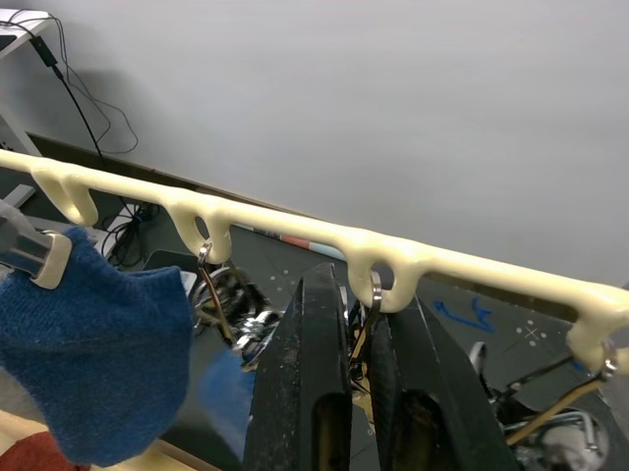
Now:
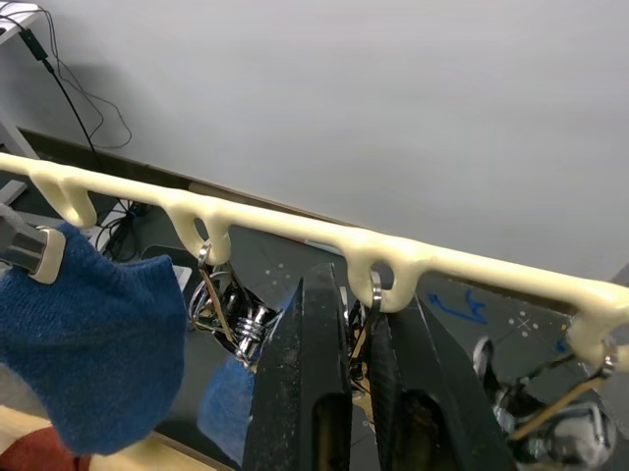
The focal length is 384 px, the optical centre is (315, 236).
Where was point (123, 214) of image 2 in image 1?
[129, 219]
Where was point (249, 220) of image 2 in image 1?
moved
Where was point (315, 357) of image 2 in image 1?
on the gripper
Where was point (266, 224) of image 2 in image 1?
moved
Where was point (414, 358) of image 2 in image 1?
on the gripper
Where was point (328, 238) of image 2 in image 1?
moved
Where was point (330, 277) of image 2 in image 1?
on the gripper
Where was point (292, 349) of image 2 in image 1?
on the gripper
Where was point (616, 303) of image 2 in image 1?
on the gripper
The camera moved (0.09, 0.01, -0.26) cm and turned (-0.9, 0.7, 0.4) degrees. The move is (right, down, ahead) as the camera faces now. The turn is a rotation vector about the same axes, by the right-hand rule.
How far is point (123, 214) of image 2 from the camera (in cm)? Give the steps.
Same point in image 1: (129, 219)
Lens distortion: small
With the camera's turn undone = (129, 219) rotated by (0.9, -0.7, -0.4) degrees = (123, 214)
Disparity in x = 123 - 123 = 0 px, too small to triangulate
Depth ~ 116.2 cm
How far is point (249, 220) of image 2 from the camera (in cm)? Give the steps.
Same point in image 1: it moved, so can't triangulate
Depth ~ 8.7 cm
